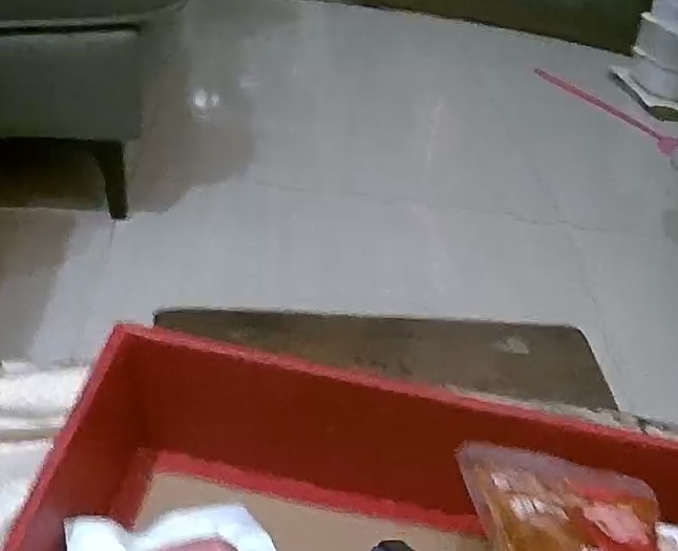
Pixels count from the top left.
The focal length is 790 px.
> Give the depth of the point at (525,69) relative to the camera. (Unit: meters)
Somewhere near 1.52 meters.
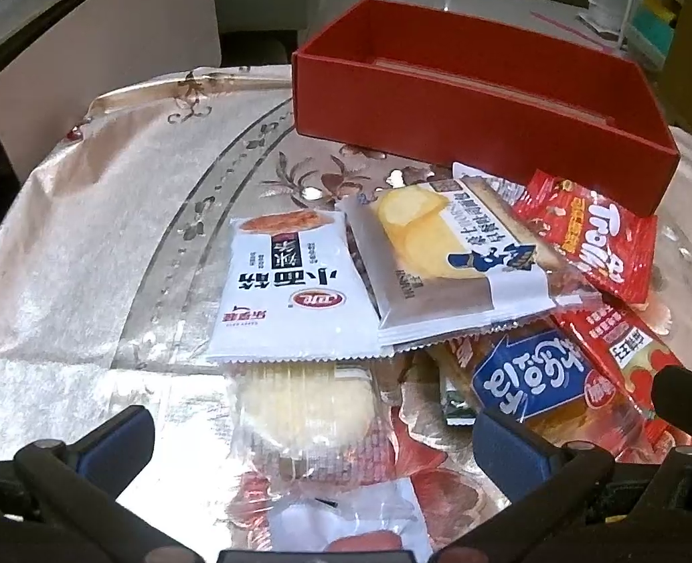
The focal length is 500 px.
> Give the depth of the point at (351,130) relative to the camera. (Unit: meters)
Somewhere near 0.35 meters.
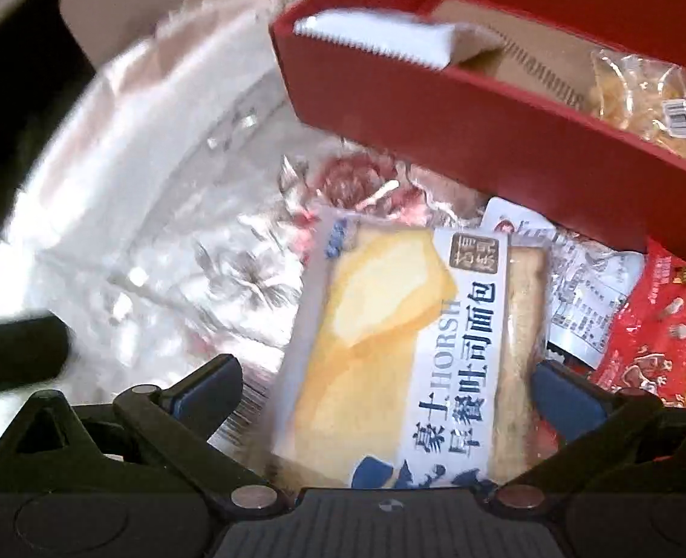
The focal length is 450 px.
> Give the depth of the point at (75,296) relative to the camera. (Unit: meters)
Somewhere near 0.23 meters.
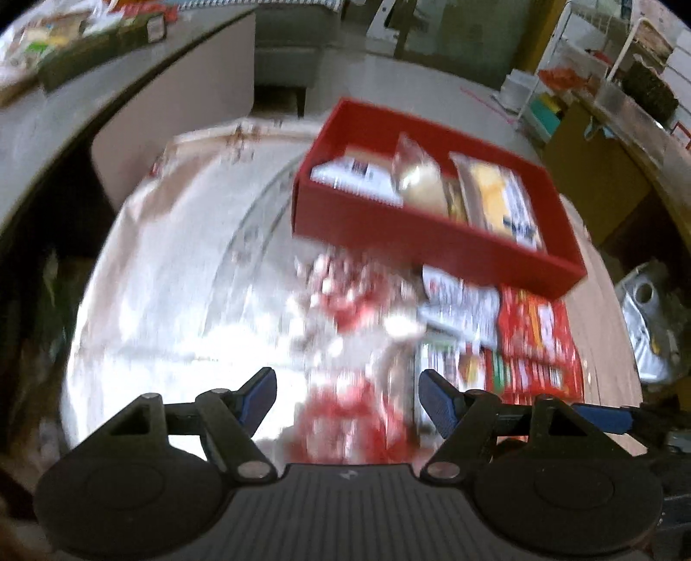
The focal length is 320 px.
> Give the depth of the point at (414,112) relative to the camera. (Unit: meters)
Somewhere near 1.03 meters.
